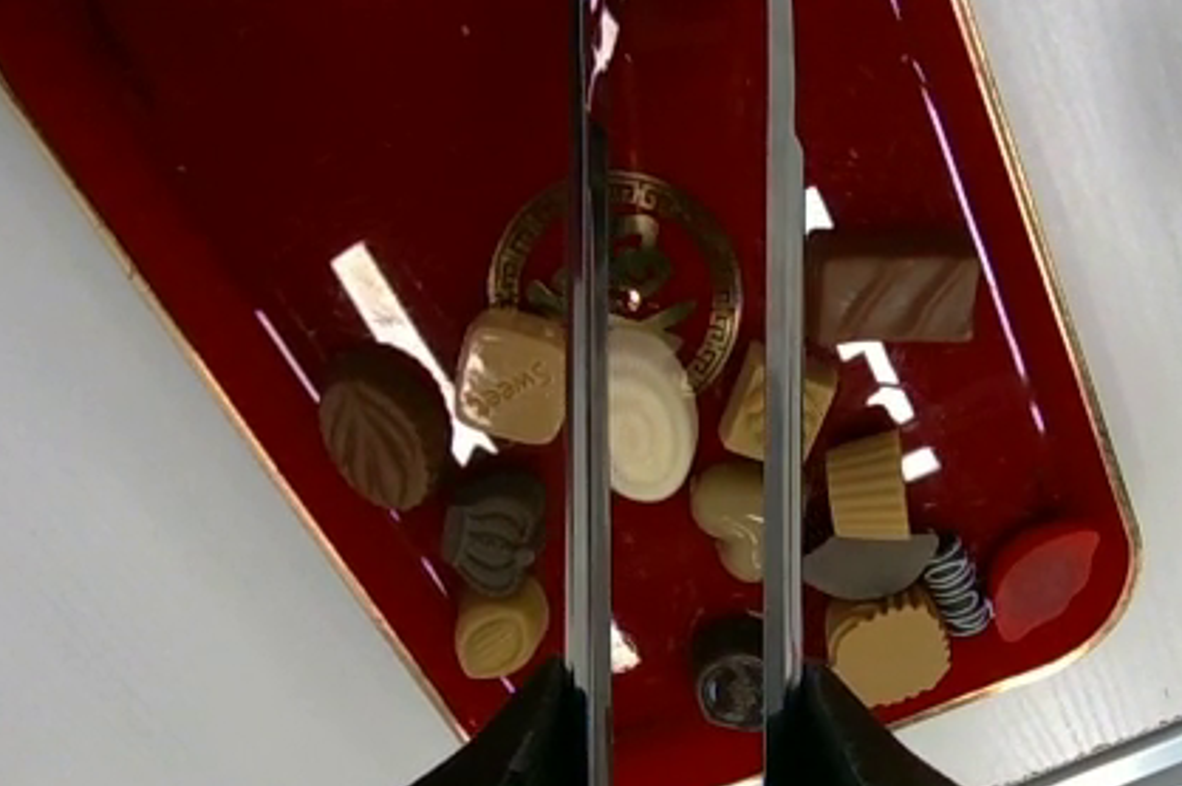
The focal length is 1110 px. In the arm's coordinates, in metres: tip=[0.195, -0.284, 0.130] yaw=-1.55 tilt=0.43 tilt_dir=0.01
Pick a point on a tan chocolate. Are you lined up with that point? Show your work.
Tan chocolate: pixel (513, 360)
Going straight down, the gripper lands at: (681, 437)
Error right in the image ≈ -0.036 m
Error up in the image ≈ 0.017 m
Image right, in the arm's axes = (cos(yaw), sin(yaw)) = (cos(-1.55), sin(-1.55)) = (0.021, -1.000)
Image up, in the arm's axes = (-sin(yaw), cos(yaw)) = (1.000, 0.021)
Move = error right × image right + error up × image up = -0.036 × (0.021, -1.000) + 0.017 × (1.000, 0.021) = (0.016, 0.036) m
Goal = tip + move = (0.195, -0.284) + (0.016, 0.036) = (0.211, -0.248) m
Distance to move = √(0.016² + 0.036²) = 0.039 m
Lined up (within 0.02 m)? 0.039 ≥ 0.02, so no
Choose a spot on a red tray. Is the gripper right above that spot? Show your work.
Red tray: pixel (292, 83)
Going straight down, the gripper lands at: (681, 437)
Error right in the image ≈ -0.078 m
Error up in the image ≈ 0.072 m
Image right, in the arm's axes = (cos(yaw), sin(yaw)) = (cos(-1.55), sin(-1.55)) = (0.021, -1.000)
Image up, in the arm's axes = (-sin(yaw), cos(yaw)) = (1.000, 0.021)
Move = error right × image right + error up × image up = -0.078 × (0.021, -1.000) + 0.072 × (1.000, 0.021) = (0.070, 0.080) m
Goal = tip + move = (0.195, -0.284) + (0.070, 0.080) = (0.265, -0.204) m
Distance to move = √(0.070² + 0.080²) = 0.106 m
Lined up (within 0.02 m)? 0.106 ≥ 0.02, so no
